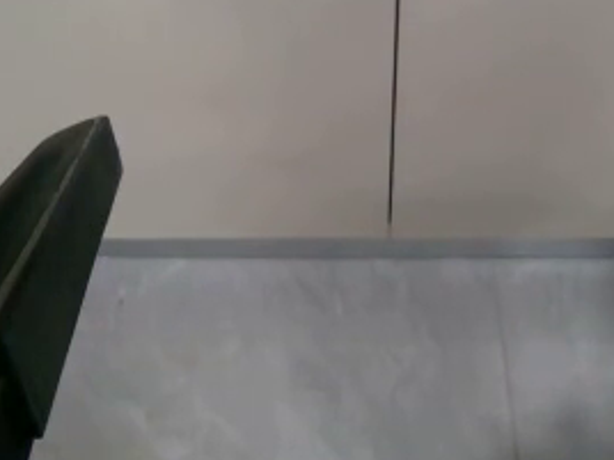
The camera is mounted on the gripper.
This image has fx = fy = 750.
- Compare pixel x=539, y=168 with pixel x=587, y=316: which one is closer to the camera?
- pixel x=539, y=168
- Depth-wise, pixel x=44, y=8 or pixel x=166, y=381: which comes first?
- pixel x=44, y=8
- Which one's further back, pixel x=521, y=40 or pixel x=514, y=342?
- pixel x=514, y=342
- the camera and pixel x=461, y=365 less than 40 cm apart?
- no
- Give an estimate of the distance between pixel x=514, y=342 and pixel x=166, y=381.
- 35.1 cm
